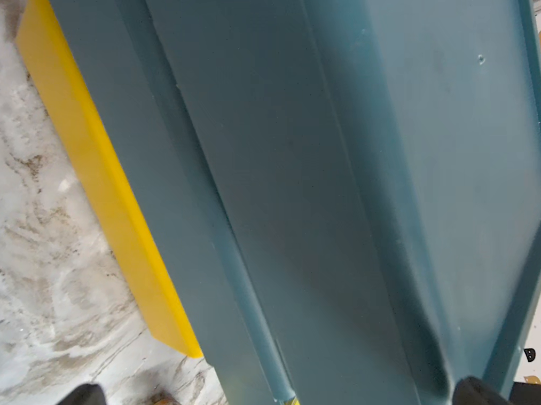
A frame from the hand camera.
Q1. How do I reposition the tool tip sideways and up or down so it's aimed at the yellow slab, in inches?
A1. Correction is 3.7 inches left and 0.2 inches up.

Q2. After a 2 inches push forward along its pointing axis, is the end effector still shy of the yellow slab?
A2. yes

